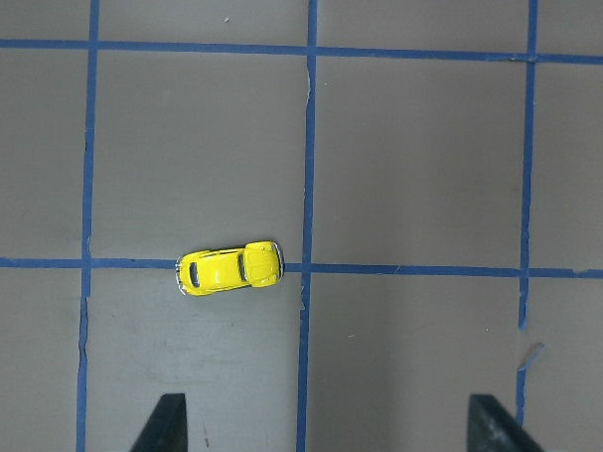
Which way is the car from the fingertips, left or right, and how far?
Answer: left by 9.6cm
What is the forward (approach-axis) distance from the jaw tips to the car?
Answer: about 31.3cm
